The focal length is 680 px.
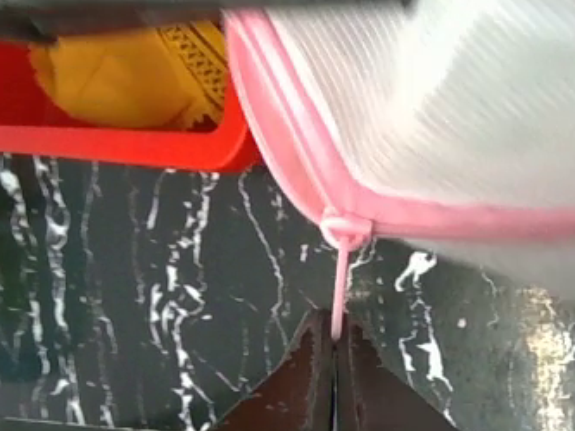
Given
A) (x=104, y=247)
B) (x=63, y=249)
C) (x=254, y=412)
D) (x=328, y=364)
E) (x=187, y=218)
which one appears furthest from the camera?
(x=63, y=249)

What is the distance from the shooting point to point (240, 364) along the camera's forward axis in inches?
13.65

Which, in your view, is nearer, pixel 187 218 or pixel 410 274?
pixel 410 274

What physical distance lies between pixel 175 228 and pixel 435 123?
0.272 m

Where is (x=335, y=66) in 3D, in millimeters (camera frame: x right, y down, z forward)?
(10, -29, 134)

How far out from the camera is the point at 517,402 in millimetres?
245

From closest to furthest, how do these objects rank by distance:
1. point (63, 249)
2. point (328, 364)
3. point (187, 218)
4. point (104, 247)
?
point (328, 364)
point (187, 218)
point (104, 247)
point (63, 249)

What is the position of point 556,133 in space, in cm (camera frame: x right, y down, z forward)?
(5.0, -1.5, 12.2)

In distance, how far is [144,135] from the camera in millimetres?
269

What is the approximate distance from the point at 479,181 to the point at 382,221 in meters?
0.020

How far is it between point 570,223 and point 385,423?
6.3 centimetres

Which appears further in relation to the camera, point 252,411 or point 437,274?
point 437,274

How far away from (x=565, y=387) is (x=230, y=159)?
0.472ft

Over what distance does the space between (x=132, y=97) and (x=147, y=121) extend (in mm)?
16

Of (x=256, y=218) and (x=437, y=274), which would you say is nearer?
(x=437, y=274)

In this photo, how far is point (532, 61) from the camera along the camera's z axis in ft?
0.392

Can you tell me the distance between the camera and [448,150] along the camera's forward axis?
5.09 inches

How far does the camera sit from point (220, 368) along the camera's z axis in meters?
0.357

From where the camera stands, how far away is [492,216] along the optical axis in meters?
0.129

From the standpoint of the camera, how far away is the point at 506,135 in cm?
12.5

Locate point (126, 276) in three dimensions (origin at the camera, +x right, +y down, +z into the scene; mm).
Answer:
(-96, 37, 415)

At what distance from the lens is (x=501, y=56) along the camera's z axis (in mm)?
121

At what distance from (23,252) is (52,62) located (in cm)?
16.0
